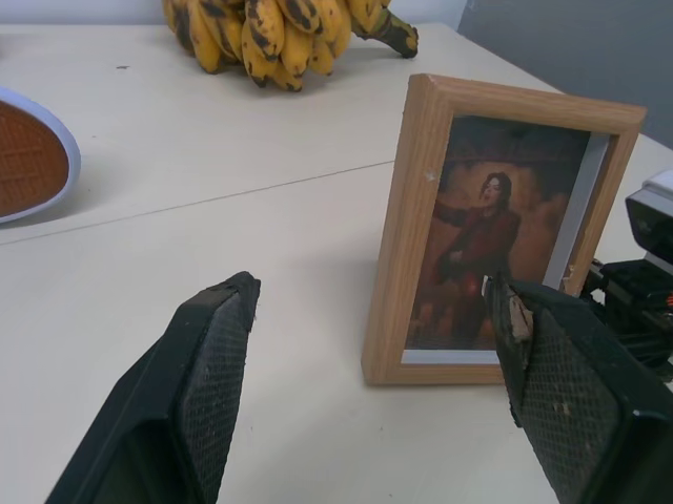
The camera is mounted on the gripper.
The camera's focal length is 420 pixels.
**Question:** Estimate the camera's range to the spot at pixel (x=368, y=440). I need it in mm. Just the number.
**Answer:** 218

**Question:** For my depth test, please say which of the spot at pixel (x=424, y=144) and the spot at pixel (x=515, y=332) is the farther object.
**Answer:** spot at pixel (x=424, y=144)

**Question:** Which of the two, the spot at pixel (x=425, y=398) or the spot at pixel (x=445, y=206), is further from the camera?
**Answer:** spot at pixel (x=425, y=398)

